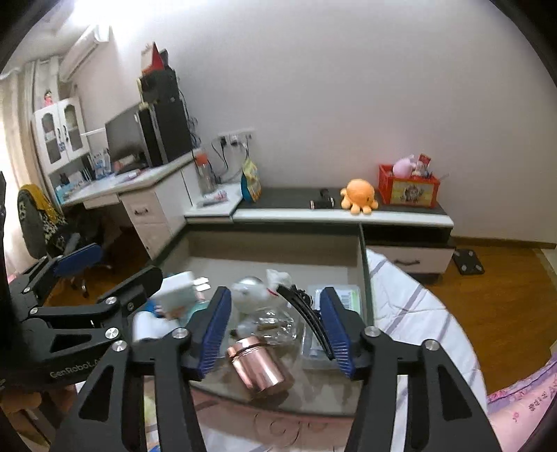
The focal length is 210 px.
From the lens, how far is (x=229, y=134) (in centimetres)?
117.5

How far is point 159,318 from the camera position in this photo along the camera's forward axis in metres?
0.208

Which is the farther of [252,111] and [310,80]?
[252,111]

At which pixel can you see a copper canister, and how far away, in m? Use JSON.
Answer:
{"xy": [261, 369], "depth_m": 0.149}

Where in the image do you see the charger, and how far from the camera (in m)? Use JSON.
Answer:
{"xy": [178, 292], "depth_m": 0.196}

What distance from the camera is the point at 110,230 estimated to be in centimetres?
177.7

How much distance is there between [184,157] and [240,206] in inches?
17.44

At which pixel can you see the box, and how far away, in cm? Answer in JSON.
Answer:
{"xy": [364, 271], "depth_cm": 21.8}

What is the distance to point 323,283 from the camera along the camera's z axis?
269mm

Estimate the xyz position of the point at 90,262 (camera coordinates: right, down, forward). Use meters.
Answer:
(-0.180, 0.024, 0.152)

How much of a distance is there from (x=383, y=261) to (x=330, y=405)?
21.3 centimetres

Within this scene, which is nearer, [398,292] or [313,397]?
[313,397]

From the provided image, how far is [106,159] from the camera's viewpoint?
1.435m

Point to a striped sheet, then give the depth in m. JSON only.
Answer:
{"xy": [411, 313], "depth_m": 0.204}

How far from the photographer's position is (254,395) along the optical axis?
5.17 inches

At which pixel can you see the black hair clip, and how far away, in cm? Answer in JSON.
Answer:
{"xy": [310, 313], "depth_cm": 19.5}

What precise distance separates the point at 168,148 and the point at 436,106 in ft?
5.025

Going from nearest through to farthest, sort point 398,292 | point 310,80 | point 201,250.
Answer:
point 398,292 → point 201,250 → point 310,80

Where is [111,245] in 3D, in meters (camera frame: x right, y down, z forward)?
(-1.708, 0.078, 1.782)

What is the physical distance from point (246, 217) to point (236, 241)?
743 millimetres

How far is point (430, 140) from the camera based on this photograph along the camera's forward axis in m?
0.902

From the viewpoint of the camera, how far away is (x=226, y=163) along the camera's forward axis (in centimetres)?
128.6
